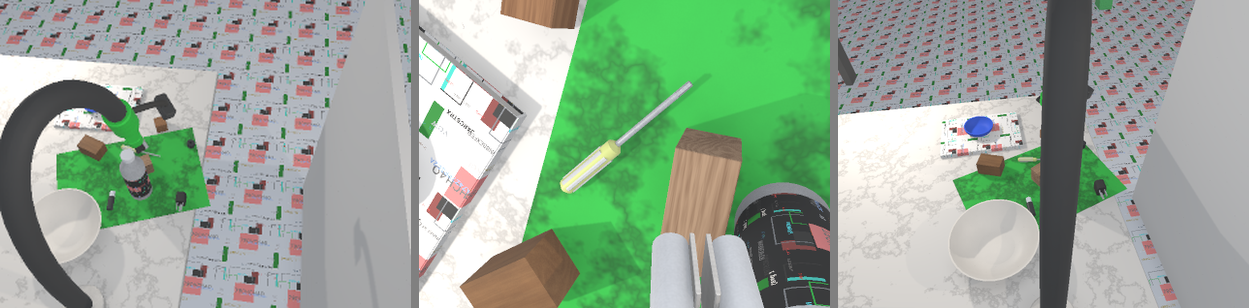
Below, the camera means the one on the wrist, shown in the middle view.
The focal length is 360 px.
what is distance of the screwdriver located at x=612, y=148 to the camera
About 22 cm.
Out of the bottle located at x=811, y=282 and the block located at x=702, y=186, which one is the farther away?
The block.
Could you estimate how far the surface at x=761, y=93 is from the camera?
Looks like 20 cm.
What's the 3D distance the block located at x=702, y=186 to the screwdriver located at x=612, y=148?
Straight line: 7 cm.
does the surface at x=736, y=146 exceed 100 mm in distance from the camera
yes
